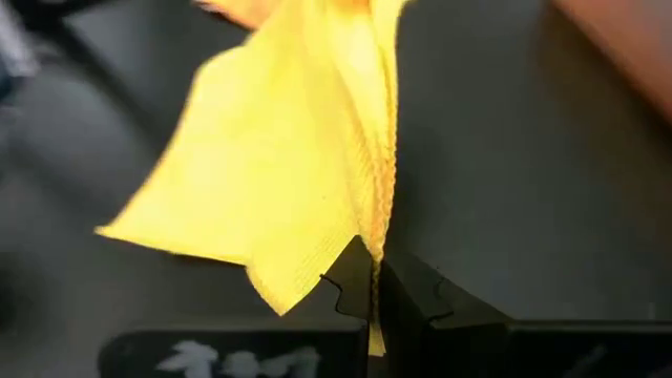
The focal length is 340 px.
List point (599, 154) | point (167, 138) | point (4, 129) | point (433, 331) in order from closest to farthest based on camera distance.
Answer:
point (433, 331) → point (599, 154) → point (167, 138) → point (4, 129)

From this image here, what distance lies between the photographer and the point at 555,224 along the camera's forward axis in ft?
0.66

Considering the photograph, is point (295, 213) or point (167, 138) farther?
point (167, 138)

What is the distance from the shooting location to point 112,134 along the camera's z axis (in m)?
0.33

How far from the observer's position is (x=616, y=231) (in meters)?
0.19

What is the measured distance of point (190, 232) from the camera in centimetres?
25.6

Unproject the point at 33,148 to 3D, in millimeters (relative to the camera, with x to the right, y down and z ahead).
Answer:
(-316, -44, 350)

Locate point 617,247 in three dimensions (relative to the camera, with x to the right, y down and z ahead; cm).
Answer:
(15.6, 3.1, 18.8)

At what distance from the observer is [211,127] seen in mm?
287

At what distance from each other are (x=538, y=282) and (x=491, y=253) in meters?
0.03

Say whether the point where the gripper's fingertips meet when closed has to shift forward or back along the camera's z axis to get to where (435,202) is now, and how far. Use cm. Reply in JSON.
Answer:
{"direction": "forward", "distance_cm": 11.7}

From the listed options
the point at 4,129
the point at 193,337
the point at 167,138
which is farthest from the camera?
the point at 4,129

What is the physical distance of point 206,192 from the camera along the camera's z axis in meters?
0.27

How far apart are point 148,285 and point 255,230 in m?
0.09

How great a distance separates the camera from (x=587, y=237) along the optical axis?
19.4 centimetres

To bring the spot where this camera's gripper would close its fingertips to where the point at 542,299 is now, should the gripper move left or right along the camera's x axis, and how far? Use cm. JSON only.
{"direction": "right", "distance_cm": 10.2}

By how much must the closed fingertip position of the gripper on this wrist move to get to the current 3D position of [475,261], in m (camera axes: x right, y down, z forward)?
(0.072, 0.024, 0.093)

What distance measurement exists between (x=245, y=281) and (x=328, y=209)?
7.6cm

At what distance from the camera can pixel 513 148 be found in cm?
23.1

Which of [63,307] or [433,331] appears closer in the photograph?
[433,331]

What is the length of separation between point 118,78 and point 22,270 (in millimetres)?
216

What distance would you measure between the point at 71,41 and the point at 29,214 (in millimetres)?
263

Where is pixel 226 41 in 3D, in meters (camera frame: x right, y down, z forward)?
(-0.119, -0.160, 0.364)

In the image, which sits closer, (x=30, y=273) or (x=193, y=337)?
(x=193, y=337)

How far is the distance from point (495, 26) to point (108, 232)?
364mm

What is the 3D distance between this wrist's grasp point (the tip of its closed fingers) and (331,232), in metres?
0.10

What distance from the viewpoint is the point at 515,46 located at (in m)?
0.27
